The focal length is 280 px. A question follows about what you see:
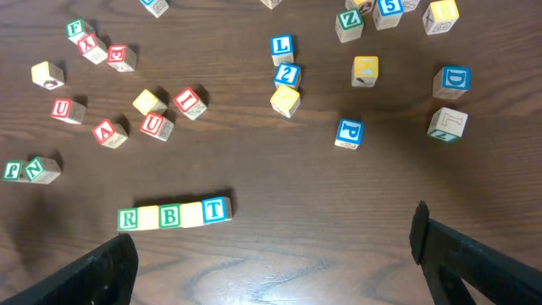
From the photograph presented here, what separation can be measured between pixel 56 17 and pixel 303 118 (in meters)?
0.502

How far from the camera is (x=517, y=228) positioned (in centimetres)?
32.1

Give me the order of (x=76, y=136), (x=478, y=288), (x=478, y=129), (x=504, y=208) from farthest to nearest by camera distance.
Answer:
(x=76, y=136) → (x=478, y=129) → (x=504, y=208) → (x=478, y=288)

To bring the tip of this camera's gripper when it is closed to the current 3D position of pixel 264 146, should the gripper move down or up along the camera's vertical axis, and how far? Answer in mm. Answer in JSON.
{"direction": "up", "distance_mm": 42}

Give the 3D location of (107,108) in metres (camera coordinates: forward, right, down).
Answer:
(0.445, -0.262, -0.070)

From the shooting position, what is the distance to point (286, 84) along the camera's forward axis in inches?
14.73

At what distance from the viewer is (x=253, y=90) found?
1.354ft

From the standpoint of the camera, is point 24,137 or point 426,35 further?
point 24,137

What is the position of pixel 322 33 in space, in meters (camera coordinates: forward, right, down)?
(0.416, 0.082, -0.179)

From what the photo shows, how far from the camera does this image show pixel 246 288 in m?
0.353

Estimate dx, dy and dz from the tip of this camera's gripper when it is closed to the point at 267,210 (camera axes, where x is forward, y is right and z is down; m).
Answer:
(0.276, -0.002, 0.045)

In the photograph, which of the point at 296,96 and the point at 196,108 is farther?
the point at 196,108

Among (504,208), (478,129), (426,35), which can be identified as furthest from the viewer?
(426,35)

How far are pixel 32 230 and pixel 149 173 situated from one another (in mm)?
205

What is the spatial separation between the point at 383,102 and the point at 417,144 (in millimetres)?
71

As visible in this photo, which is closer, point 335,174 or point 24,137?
point 335,174

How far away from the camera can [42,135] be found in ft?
1.487

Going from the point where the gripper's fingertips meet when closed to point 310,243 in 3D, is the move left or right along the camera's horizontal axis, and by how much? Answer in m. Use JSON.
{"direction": "right", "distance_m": 0.054}

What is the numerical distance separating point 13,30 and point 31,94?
15.0 cm

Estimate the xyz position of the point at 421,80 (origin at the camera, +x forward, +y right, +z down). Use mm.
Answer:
(378, 211, -98)

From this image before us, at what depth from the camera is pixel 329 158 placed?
37.3 centimetres

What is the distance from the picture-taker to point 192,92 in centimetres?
39.2

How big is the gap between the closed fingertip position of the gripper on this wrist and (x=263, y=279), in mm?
289

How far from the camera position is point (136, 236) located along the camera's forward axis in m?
0.391

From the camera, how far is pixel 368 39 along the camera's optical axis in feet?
1.322

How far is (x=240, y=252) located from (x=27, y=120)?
1.410 ft

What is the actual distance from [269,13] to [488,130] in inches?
13.83
